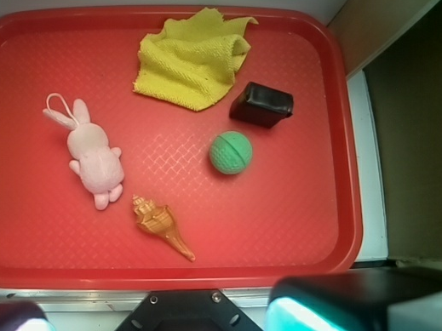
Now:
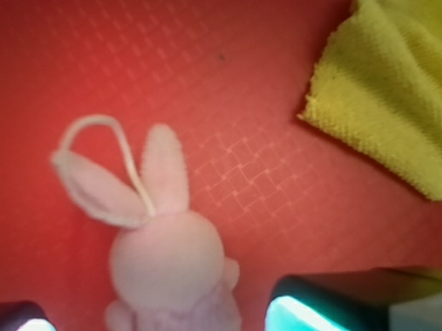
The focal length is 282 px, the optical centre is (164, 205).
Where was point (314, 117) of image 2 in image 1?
[138, 89]
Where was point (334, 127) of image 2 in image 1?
[146, 91]
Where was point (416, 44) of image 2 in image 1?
[175, 52]
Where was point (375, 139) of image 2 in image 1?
[163, 92]
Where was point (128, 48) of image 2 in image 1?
[64, 77]
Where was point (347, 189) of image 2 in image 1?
[158, 113]
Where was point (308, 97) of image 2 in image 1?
[134, 82]
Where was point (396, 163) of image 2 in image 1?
[174, 99]
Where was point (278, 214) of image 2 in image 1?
[133, 128]
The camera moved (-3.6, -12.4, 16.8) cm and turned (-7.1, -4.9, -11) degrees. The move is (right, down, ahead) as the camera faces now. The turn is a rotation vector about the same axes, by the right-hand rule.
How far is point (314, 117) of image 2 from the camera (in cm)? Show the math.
Same point in image 1: (138, 89)
Lens distortion: too large to triangulate
Depth ≈ 11.1 cm
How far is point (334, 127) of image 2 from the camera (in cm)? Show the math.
Same point in image 1: (146, 91)
Lens distortion: too large to triangulate
Depth ≈ 11.1 cm
